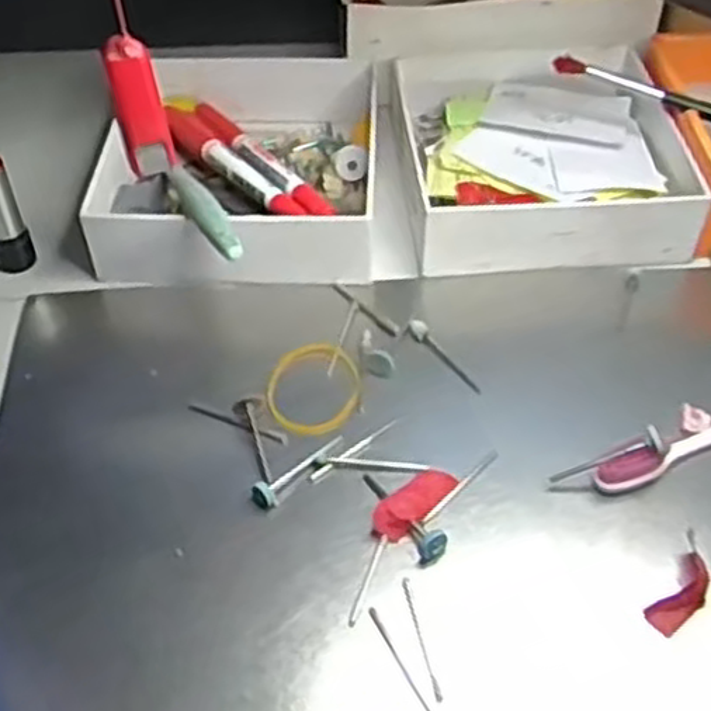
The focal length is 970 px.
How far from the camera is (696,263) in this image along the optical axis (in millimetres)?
464

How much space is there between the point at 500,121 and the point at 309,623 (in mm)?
279

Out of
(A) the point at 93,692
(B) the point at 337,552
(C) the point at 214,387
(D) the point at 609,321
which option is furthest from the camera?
(C) the point at 214,387

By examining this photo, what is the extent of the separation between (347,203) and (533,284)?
3.95 inches

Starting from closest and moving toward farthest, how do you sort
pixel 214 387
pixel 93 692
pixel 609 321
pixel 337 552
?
pixel 93 692 < pixel 337 552 < pixel 609 321 < pixel 214 387

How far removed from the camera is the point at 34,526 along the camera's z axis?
371 millimetres

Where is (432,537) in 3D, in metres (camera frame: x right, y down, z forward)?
(0.028, 0.065, 0.353)

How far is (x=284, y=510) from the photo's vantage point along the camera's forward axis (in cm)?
36.8

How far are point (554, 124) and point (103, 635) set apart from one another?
326 mm

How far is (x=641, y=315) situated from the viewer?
0.434m

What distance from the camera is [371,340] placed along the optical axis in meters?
0.423

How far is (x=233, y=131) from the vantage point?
49.9cm

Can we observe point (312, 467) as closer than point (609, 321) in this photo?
Yes

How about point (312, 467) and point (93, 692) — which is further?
point (312, 467)

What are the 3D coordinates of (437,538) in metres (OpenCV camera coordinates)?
(0.029, 0.065, 0.352)

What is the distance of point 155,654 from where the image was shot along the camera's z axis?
33.1 centimetres

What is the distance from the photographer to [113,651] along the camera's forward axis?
1.090ft

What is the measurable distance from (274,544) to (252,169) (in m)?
0.192

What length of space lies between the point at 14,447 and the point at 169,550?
8.4cm

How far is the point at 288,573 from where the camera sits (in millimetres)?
350

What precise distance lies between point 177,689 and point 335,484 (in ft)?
0.308

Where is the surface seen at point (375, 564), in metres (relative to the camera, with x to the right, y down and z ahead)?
(0.007, 0.075, 0.357)

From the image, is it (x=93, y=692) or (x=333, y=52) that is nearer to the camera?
(x=93, y=692)
